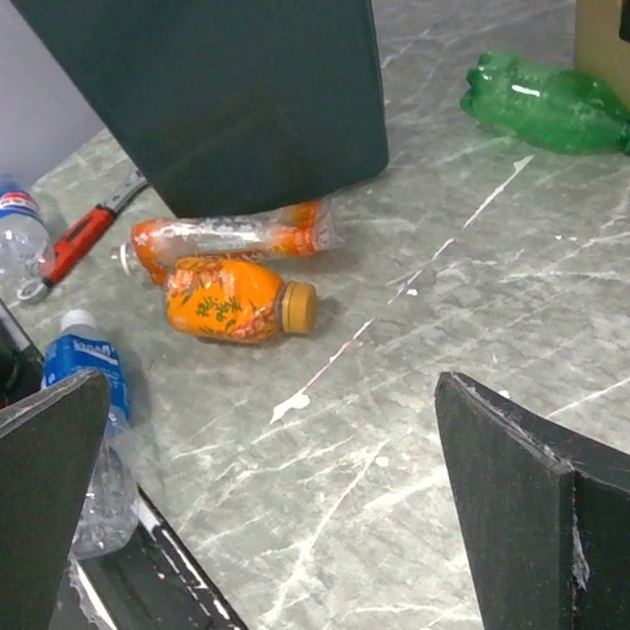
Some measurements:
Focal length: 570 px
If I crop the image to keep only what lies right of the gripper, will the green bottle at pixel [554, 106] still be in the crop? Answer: Yes.
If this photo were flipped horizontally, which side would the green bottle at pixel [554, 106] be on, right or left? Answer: Left.
